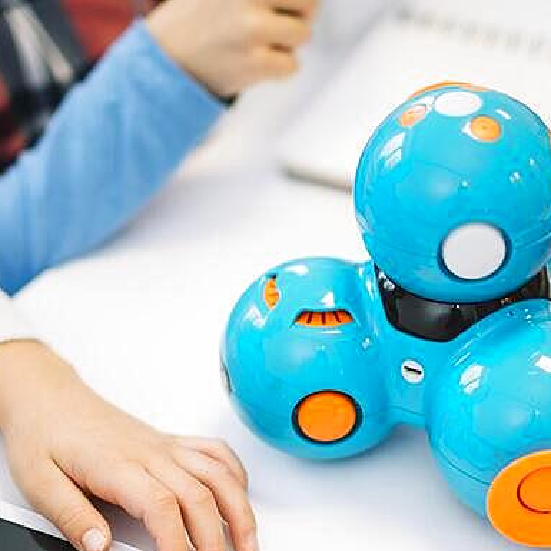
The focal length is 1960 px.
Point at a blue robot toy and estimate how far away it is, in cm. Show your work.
Position in the image: (442, 311)
Edge pixels: (344, 457), (550, 135)
Span in the image = sqrt((550 - 344)^2 + (457 - 135)^2) = 382 px
Real span ≈ 15.7 cm
Depth = focal length * real span / span in the image = 1960 * 15.7 / 382 = 80.6 cm
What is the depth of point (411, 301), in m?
0.82
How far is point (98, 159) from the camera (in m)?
1.04
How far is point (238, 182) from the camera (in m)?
1.07
